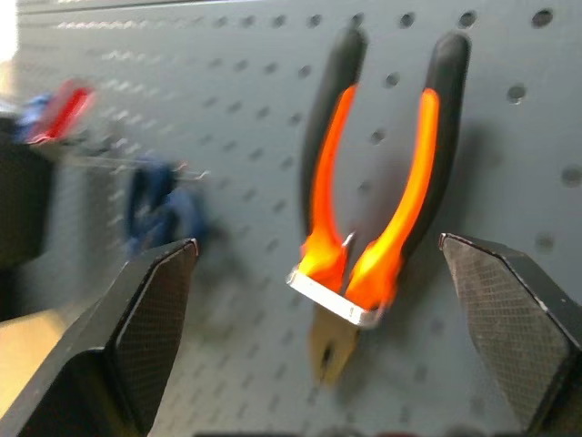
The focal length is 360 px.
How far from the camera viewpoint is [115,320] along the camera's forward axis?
0.063m

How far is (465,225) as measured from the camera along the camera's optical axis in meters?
0.140

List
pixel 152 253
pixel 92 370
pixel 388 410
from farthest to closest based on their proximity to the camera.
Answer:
pixel 388 410 → pixel 152 253 → pixel 92 370

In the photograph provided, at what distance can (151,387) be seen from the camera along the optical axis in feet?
0.233

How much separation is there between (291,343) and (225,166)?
111 mm

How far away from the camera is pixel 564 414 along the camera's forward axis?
0.212 ft

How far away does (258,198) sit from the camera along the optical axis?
20.3 cm

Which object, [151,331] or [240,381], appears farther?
[240,381]

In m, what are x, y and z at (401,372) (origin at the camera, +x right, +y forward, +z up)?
(0.051, 0.159, -0.069)

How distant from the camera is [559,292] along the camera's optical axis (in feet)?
0.219

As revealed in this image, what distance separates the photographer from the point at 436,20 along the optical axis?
14.2cm

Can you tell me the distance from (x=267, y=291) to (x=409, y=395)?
0.292 ft

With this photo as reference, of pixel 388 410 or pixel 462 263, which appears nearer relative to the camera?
pixel 462 263

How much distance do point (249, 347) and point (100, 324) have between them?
0.169 meters

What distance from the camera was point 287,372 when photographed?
0.666 feet

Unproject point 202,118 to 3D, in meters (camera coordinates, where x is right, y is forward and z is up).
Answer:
(-0.056, 0.231, 0.066)

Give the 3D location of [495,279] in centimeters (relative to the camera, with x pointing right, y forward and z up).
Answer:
(4.6, 7.8, -1.3)

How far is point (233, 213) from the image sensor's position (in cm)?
21.5

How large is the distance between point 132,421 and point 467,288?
82mm

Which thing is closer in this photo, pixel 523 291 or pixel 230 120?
pixel 523 291

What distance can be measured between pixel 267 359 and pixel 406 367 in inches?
3.39

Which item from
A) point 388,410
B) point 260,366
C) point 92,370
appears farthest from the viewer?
point 260,366

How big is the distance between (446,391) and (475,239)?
3.47 inches
